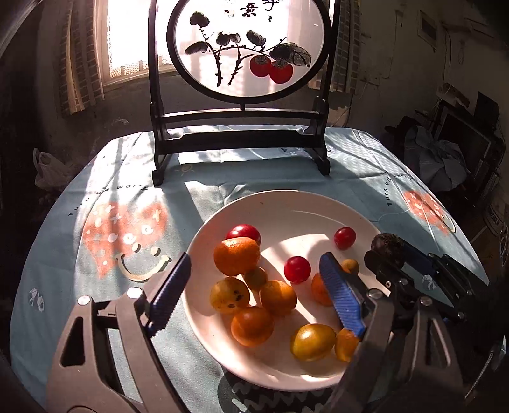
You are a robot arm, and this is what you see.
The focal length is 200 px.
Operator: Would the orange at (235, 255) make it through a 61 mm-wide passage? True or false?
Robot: true
